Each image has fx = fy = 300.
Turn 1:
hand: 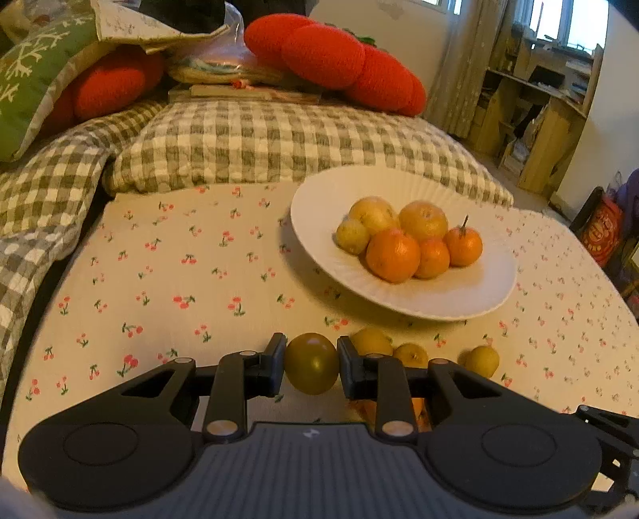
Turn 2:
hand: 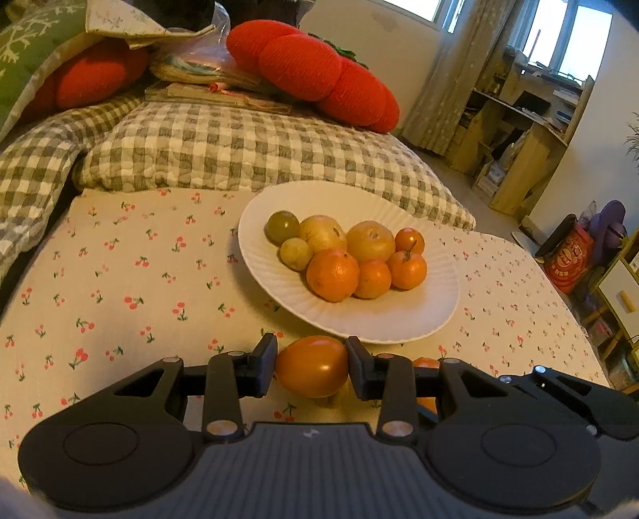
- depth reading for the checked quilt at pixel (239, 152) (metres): 0.327
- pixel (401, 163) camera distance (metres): 0.419
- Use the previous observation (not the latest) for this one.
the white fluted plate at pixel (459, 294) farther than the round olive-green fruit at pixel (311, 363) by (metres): 0.081
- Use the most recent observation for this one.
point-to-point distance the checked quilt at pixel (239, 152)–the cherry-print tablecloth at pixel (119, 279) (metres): 0.202
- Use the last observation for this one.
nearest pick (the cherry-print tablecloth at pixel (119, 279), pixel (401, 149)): cherry-print tablecloth at pixel (119, 279)
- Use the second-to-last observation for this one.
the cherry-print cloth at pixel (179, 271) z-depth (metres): 0.230
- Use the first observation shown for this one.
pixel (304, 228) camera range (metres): 0.227
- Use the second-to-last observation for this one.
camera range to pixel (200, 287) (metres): 0.222
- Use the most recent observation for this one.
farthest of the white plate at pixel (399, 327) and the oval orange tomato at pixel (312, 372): white plate
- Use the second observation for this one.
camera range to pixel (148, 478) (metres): 0.041
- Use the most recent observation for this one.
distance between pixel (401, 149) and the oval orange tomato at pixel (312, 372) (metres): 0.443
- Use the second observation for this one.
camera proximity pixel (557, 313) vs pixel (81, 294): pixel (81, 294)
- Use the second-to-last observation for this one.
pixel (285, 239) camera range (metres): 0.272
